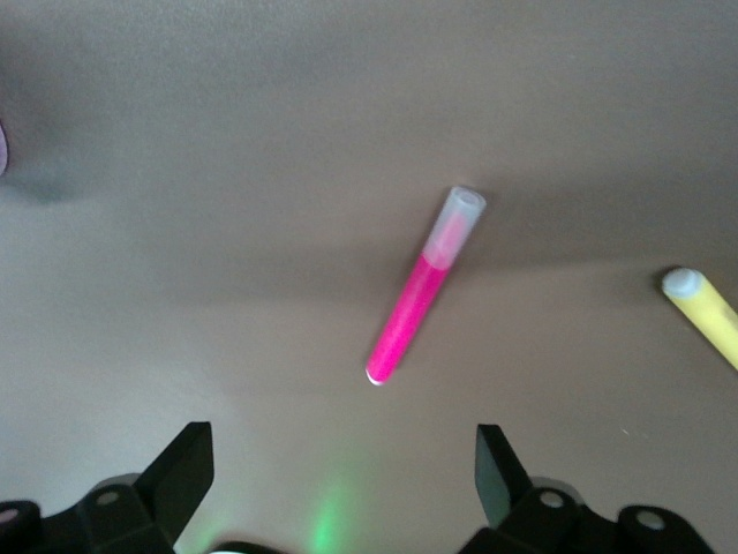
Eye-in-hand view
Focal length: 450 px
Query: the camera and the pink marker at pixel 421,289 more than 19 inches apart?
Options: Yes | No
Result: No
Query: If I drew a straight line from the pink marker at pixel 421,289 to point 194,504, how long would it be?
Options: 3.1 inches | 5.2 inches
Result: 5.2 inches
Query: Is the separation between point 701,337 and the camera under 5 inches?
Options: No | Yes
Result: No
